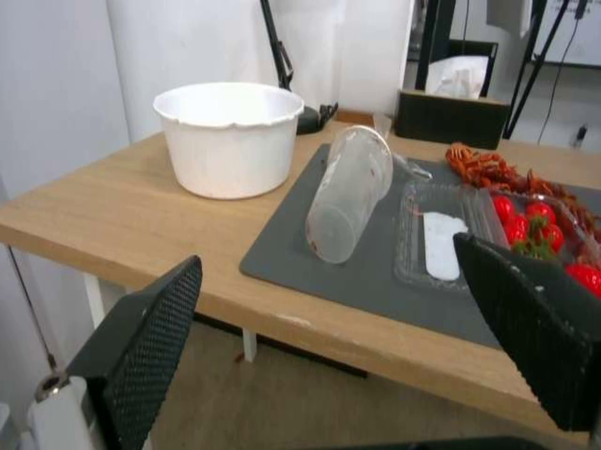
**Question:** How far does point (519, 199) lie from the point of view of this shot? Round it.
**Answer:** Approx. 42 centimeters.

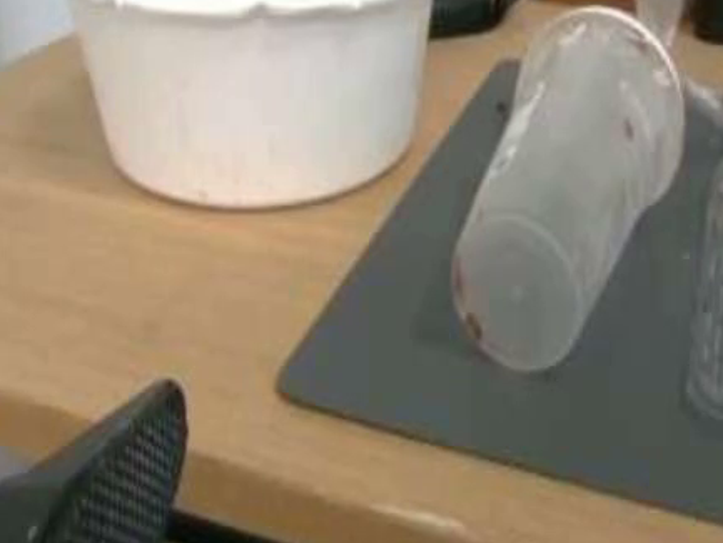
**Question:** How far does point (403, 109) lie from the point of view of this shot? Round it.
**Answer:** Approx. 48 centimeters.

